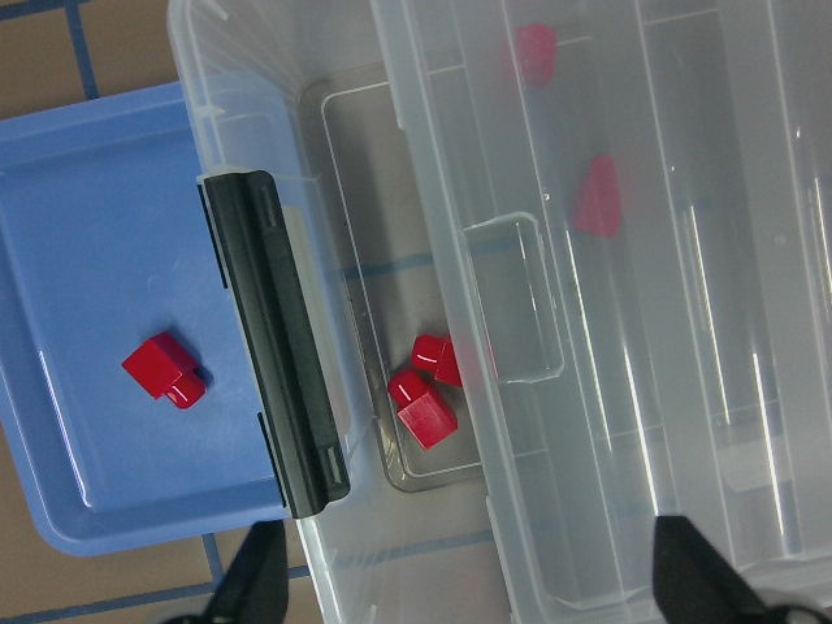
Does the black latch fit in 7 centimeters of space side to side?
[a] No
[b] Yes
[b]
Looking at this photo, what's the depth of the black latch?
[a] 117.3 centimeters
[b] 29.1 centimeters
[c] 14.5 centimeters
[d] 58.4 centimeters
[b]
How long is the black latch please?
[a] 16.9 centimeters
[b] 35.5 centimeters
[a]
